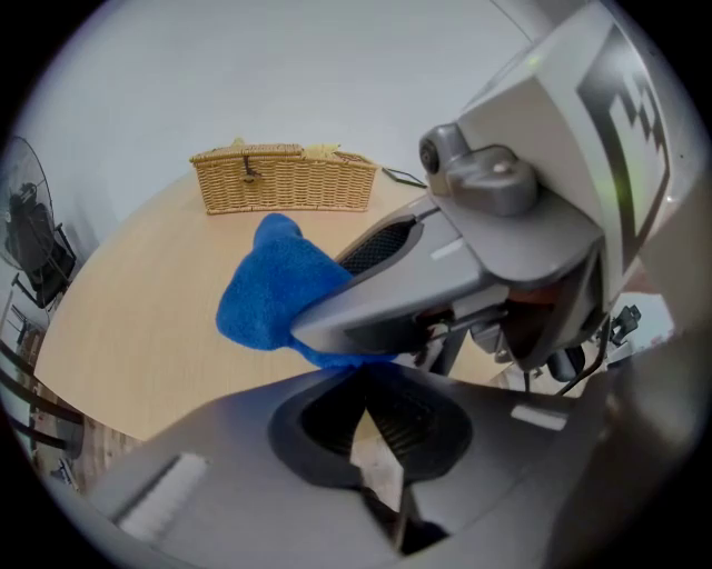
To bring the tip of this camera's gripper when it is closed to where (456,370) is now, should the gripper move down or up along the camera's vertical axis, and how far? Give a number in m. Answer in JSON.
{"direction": "down", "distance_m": 0.028}

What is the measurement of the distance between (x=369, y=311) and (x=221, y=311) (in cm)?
9.3

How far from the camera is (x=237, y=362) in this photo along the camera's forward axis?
103 mm

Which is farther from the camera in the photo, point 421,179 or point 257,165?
point 421,179

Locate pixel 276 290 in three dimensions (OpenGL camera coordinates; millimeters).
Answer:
(-53, -5, -101)

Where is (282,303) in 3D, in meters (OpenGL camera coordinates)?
(-0.050, -0.013, -0.103)

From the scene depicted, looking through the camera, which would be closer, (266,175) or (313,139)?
(266,175)

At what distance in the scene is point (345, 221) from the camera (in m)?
0.27

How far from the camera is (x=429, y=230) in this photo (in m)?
0.08

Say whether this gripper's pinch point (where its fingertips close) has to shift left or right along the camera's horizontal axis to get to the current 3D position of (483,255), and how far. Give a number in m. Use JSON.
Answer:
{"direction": "right", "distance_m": 0.033}

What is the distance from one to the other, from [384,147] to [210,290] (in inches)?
39.84

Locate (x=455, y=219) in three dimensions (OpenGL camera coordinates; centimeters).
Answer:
(4.4, 2.9, -6.8)

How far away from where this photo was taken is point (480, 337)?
0.10m

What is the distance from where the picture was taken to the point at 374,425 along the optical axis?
0.10 metres

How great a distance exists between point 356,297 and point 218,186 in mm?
293

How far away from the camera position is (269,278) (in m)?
0.10

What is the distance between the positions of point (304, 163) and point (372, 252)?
0.21 metres

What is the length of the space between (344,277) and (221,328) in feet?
0.28

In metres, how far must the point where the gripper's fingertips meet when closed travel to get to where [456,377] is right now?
0.09

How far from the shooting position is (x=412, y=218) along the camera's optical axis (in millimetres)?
103

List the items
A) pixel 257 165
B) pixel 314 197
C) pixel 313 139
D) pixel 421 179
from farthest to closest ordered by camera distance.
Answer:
pixel 421 179, pixel 313 139, pixel 314 197, pixel 257 165

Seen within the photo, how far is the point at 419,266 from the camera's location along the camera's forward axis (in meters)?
0.07

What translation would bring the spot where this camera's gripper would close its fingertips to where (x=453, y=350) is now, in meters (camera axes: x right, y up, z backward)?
(0.080, -0.009, -0.028)

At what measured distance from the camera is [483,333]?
0.309 ft

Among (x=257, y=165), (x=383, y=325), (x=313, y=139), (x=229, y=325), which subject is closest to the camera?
(x=383, y=325)

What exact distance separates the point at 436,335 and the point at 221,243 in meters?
0.25

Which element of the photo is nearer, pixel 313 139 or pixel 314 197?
pixel 314 197
